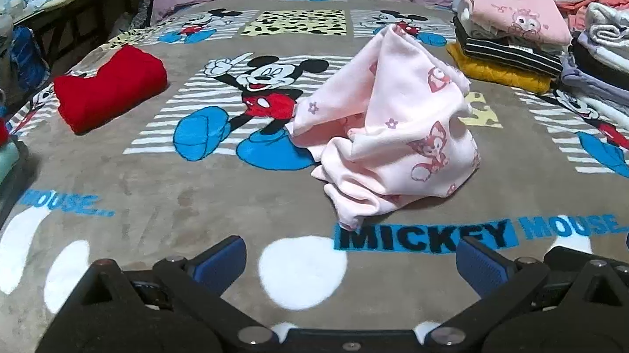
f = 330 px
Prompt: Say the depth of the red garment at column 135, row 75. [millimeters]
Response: 429 mm

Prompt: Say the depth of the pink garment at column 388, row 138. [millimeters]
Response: 258 mm

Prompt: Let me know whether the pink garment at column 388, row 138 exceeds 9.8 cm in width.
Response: Yes

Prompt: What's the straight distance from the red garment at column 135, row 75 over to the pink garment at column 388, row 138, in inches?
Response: 17.1 in

